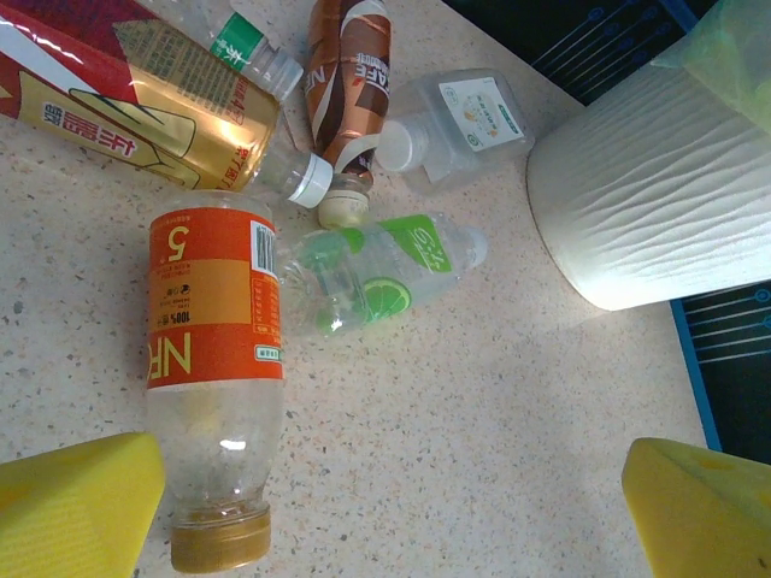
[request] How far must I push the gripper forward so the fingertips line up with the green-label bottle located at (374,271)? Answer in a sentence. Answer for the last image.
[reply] The green-label bottle located at (374,271) lies ahead of the gripper tips, along the gripper axis, by 16.2 cm.
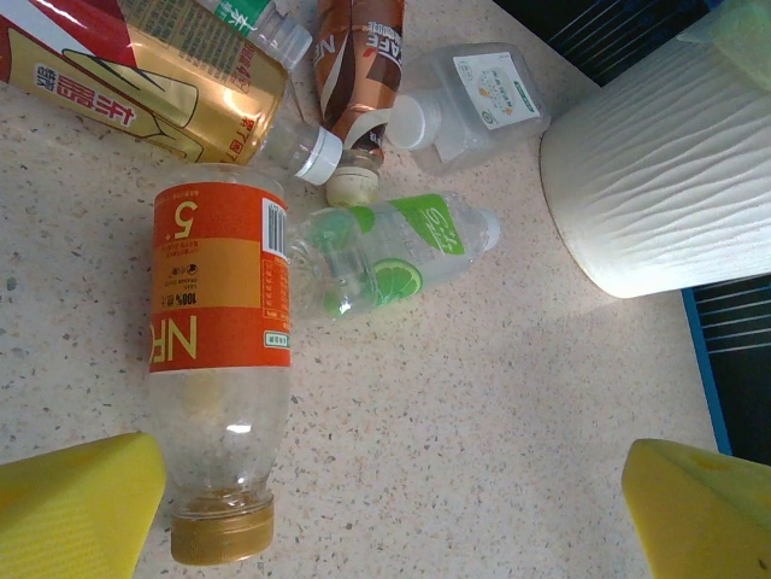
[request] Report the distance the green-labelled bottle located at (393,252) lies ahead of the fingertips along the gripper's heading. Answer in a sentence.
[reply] In the gripper's forward direction, the gap from the tips to the green-labelled bottle located at (393,252) measures 15.9 cm.
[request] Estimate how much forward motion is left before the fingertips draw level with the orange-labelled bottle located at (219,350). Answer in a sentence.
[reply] The forward offset of the orange-labelled bottle located at (219,350) from the gripper's fingertips along the tool axis is 8.1 cm.
